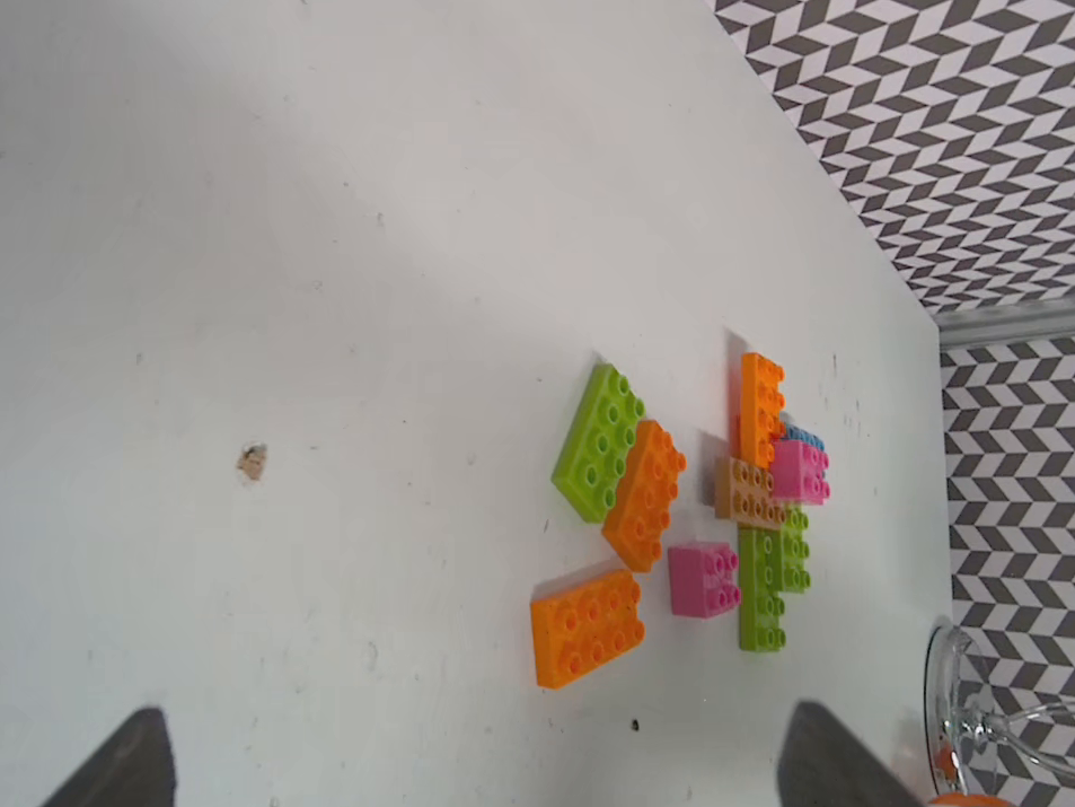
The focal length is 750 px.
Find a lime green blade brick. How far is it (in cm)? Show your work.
Location: (605, 429)
Edges: (575, 509), (625, 380)
Apparent span = sqrt((625 - 575)**2 + (509 - 380)**2) = 138 px
Physical span ~ 6.5 cm
Distance = focal length * physical span / apparent span = 750 * 6.5 / 138 = 35.3 cm
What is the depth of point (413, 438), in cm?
28.6
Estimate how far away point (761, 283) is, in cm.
52.6
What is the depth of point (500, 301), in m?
0.33
